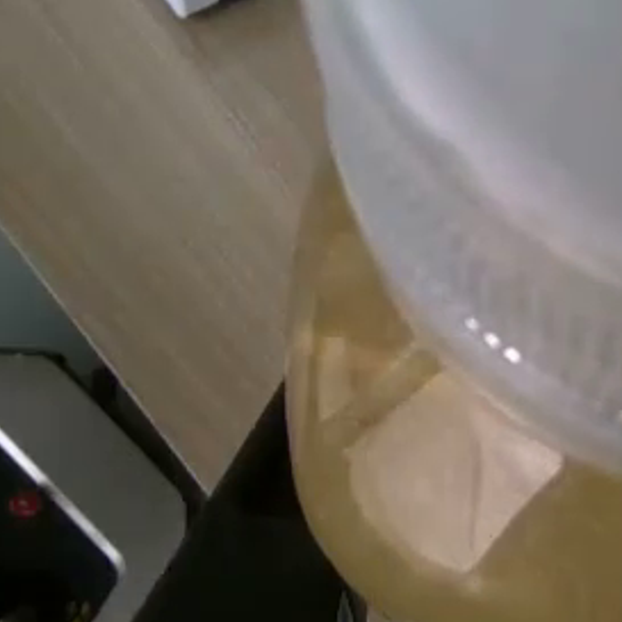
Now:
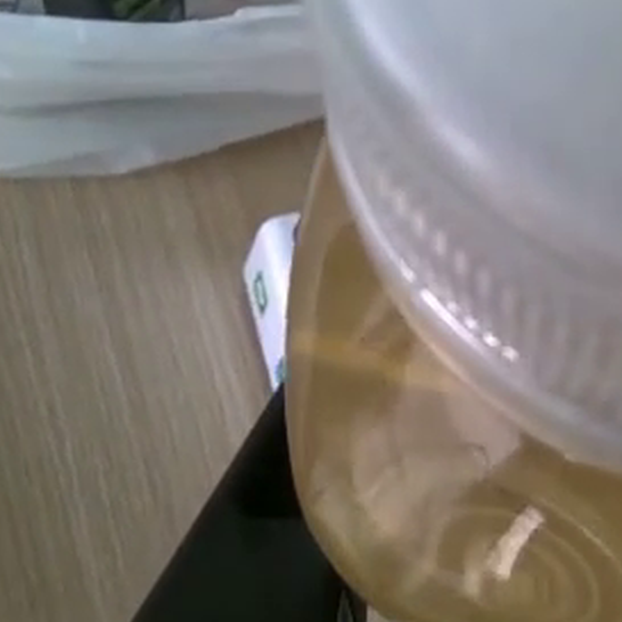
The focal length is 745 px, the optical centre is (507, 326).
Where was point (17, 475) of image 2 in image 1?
[1, 93]
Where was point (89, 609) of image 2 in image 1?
[89, 164]
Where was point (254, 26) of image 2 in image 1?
out of view
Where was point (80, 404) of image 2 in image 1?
[26, 40]
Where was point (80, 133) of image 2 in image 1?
out of view
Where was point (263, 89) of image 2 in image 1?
out of view
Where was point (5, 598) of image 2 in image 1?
[29, 167]
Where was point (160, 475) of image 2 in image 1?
[104, 75]
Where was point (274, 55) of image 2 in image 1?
out of view
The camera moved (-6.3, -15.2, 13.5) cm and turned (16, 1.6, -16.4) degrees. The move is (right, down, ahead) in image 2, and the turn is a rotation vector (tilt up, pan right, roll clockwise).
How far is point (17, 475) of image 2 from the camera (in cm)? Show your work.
Match in image 1: (1, 93)
Lens distortion: small
Without the rotation = (1, 93) rotated by (-16, -1.6, 16.4) degrees = (61, 176)
Parallax in y = 176 − 475 = -299 px
Pixels from centre = 176 − 326 = -150 px
Depth = (focal length × move down − pixels from centre × move ahead) ÷ parallax = (745 × (-15.2) − (-150) × 13.5) ÷ (-299) = (-11324 − (-2025)) ÷ (-299) = -9299 ÷ (-299) = 31.1 cm
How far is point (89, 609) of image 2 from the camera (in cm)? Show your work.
Match in image 1: (89, 164)
Lens distortion: small
Without the rotation = (89, 164) rotated by (-16, -1.6, 16.4) degrees = (112, 260)
Parallax in y = 260 − 609 = -349 px
Pixels from centre = 260 − 326 = -66 px
Depth = (focal length × move down − pixels from centre × move ahead) ÷ parallax = (745 × (-15.2) − (-66) × 13.5) ÷ (-349) = (-11324 − (-891)) ÷ (-349) = -10433 ÷ (-349) = 29.9 cm
